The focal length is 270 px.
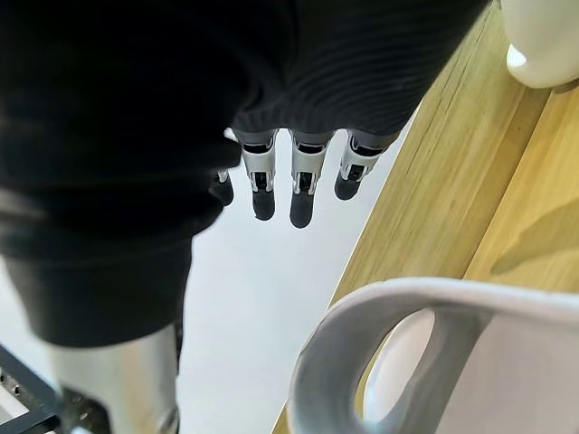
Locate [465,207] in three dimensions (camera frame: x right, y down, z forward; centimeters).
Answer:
(13.4, -1.5, 20.0)

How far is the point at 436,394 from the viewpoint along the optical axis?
12.8cm

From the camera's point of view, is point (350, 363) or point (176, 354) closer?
point (176, 354)

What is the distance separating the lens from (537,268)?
0.125m

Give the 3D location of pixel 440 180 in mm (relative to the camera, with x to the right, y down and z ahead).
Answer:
(121, -37, 209)

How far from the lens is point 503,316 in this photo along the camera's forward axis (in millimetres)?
106

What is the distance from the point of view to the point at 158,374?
65mm

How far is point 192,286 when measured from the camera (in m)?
0.335

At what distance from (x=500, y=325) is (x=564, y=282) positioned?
1.32 inches

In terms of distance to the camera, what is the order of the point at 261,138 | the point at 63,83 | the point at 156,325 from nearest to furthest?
1. the point at 63,83
2. the point at 156,325
3. the point at 261,138

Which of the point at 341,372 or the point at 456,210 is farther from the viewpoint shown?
the point at 456,210

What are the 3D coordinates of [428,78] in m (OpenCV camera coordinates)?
(0.032, -0.033, 0.060)

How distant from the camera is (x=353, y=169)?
12.5 centimetres

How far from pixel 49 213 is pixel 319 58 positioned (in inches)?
2.11

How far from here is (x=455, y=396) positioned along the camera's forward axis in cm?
10.8

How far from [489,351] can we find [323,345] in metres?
0.067

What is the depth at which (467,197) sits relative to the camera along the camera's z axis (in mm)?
201

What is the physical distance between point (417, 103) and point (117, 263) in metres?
0.077

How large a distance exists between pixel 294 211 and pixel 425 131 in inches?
5.24

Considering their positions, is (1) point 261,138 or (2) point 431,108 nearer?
(1) point 261,138

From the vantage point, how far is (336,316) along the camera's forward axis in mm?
92

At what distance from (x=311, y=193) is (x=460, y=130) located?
137 millimetres

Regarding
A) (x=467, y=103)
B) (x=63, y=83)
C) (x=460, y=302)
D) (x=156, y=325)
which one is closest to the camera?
(x=63, y=83)
